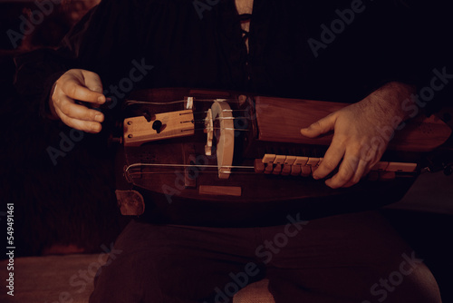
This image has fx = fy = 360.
From this vantage point, how far off is the spot at <415, 107>? (Unit: centimetres)
=> It's roughly 60.5cm from the lens.
What's the depth of the wooden instrument body in this frame? (Unit: centimetres)
=> That's 57.1cm.
Compute the depth of the spot at <248, 240> in camera coordinates. (Unit: centimetres)
=> 66.0cm.
How far apart, point to point, are the wooden instrument body located at <252, 146> and the spot at <349, 259>? (Unit: centimetres)
=> Around 27.0cm.
Looking at this photo, what's the depth of the spot at <349, 259>? (Unit: centimetres)
=> Roughly 63.7cm from the viewpoint.
From the camera, how far is the spot at <112, 8>? (Unit: centimetres)
=> 67.1cm or so.
